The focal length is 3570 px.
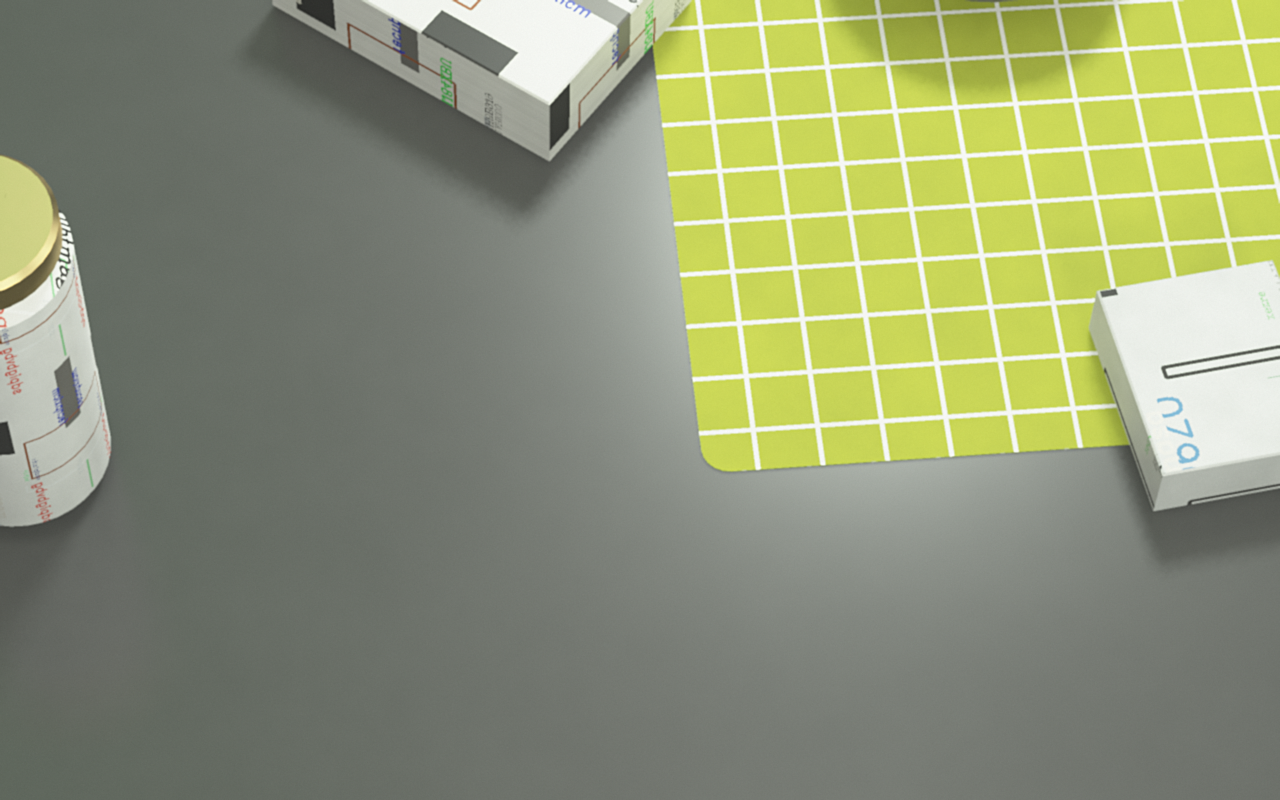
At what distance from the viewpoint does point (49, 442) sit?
1.28 meters

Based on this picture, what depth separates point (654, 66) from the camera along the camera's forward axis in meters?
1.45

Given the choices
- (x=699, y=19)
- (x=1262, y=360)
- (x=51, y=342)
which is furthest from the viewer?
(x=699, y=19)

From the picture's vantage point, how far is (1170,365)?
1.34 meters

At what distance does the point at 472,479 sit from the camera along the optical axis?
52.80 inches

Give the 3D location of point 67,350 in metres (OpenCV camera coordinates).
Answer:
(-0.201, -0.017, 1.252)

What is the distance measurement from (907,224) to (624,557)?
190 millimetres

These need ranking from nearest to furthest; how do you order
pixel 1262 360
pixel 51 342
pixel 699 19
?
pixel 51 342
pixel 1262 360
pixel 699 19

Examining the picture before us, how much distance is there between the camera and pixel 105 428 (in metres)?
1.32

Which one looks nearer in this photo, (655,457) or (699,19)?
(655,457)

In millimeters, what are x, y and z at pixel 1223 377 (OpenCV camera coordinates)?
(219, -8, 1341)

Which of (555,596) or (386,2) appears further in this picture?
(386,2)

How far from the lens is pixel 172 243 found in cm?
139.8

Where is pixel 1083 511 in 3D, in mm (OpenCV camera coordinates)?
(166, 42, 1339)

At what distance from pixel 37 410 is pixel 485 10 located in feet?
0.88

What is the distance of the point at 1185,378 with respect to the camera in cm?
134.0

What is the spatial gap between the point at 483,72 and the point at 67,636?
28.0 centimetres

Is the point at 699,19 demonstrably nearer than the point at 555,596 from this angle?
No

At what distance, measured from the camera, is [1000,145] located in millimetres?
1432

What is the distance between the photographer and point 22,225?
1215mm

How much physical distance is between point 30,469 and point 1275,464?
18.06 inches

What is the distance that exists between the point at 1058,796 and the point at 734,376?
0.692 feet

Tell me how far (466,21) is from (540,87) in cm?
4.4
